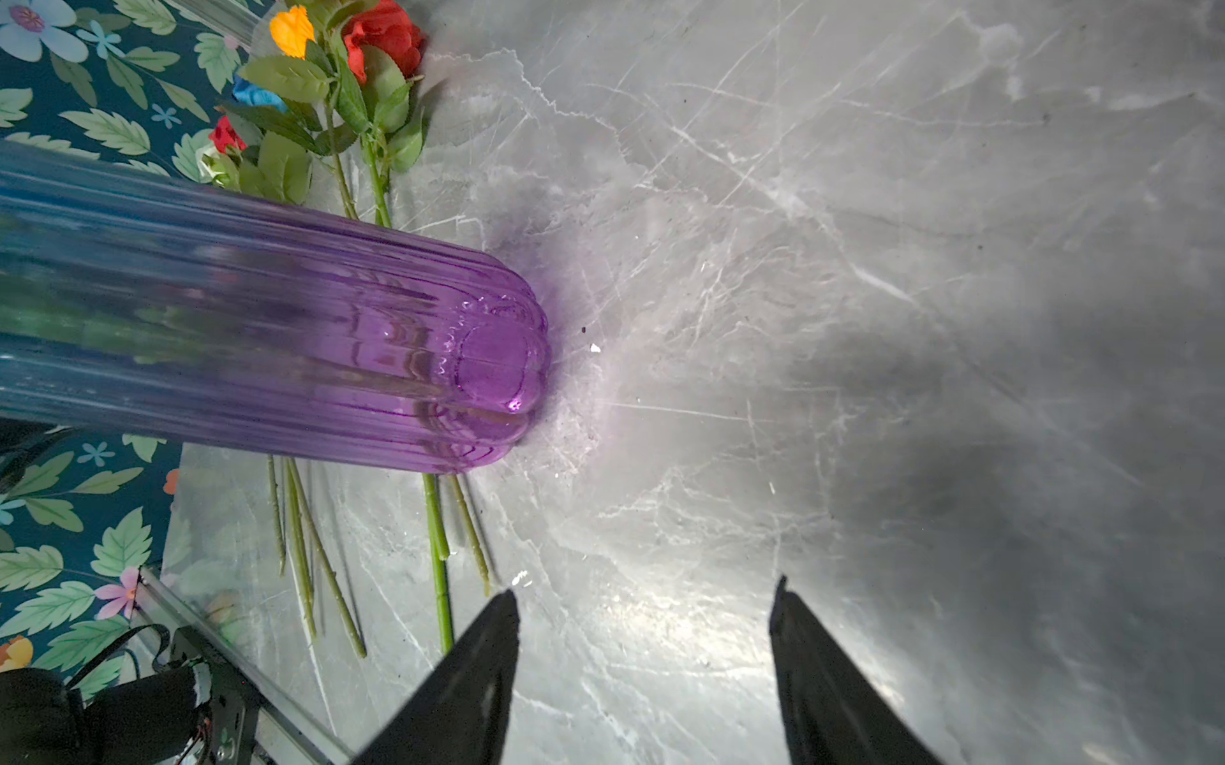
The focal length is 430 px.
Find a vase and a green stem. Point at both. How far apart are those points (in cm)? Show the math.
Vase: at (206, 314), depth ≈ 13.7 cm
Green stem: at (457, 487), depth ≈ 24.5 cm
Difference in the image plane ≈ 8.7 cm
Depth difference = 24.5 - 13.7 = 10.8 cm
Straight-line distance = √(difference in the image plane² + depth difference²) = √(8.7² + 10.8²) = 13.9 cm
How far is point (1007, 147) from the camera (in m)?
0.132
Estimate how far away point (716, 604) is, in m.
0.160
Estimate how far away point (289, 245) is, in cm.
15.0
